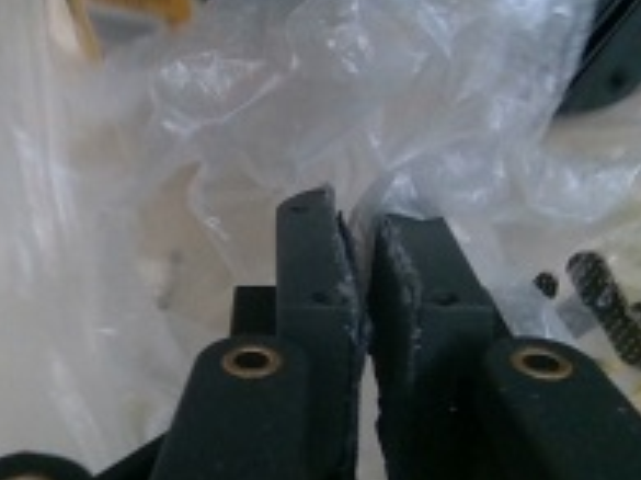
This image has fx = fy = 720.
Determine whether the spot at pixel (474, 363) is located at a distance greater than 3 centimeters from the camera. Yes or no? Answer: Yes
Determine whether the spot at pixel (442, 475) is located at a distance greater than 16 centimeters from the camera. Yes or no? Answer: No
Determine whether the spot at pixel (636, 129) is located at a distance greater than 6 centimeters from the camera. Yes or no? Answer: Yes
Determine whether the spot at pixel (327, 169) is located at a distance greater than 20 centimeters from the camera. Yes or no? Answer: No
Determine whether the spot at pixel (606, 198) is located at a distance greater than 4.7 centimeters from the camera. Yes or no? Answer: Yes
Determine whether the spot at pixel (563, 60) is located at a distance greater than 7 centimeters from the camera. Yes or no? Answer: Yes
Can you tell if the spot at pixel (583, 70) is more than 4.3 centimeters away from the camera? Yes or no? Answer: Yes
